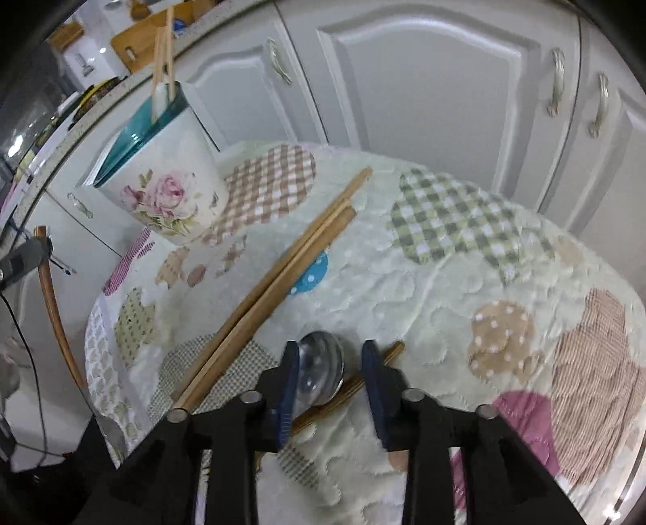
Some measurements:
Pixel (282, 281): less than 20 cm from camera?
yes
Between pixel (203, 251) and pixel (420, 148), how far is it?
38.2 cm
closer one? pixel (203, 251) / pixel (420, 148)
pixel (203, 251)
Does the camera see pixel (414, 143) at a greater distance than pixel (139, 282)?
yes
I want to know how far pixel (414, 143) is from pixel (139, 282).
46.3 cm
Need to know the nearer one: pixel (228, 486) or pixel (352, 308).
pixel (228, 486)
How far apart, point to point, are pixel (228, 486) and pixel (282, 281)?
13.1 cm
